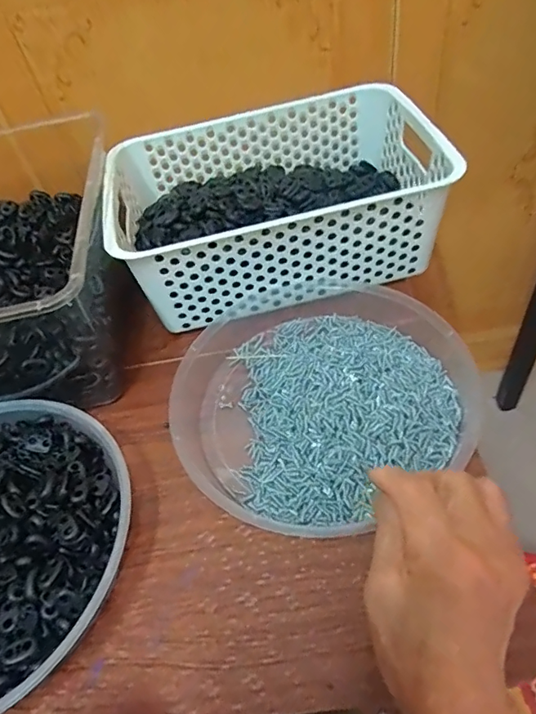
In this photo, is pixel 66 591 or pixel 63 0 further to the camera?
pixel 63 0

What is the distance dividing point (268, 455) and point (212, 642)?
13.2 centimetres

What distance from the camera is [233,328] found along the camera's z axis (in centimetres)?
51.0

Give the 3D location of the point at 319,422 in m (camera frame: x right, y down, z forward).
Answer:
(0.039, 0.050, 0.379)

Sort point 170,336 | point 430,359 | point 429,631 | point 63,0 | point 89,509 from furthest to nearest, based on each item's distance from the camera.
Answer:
point 63,0, point 170,336, point 430,359, point 89,509, point 429,631

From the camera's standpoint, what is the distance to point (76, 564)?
343 mm

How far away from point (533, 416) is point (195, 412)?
2.780ft

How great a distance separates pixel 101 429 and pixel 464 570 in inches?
10.99

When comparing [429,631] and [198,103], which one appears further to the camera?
[198,103]

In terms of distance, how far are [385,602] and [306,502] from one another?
13.2 cm

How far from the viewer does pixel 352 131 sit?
0.585m

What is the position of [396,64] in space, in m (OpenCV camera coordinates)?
(0.156, -0.355, 0.609)

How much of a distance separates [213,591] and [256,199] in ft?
1.106

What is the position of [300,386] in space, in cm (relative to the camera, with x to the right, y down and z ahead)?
(2.6, 2.4, 40.7)

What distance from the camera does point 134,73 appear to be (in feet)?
1.952

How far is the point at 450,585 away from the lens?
21.0 cm

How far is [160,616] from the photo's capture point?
0.336 meters

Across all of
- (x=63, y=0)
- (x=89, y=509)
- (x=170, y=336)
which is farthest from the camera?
(x=63, y=0)

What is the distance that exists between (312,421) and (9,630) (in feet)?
0.793

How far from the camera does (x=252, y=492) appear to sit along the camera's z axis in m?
0.378

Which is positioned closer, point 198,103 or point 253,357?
point 253,357

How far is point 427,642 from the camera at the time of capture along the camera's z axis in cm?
21.1

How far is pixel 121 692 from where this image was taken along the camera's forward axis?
1.020ft
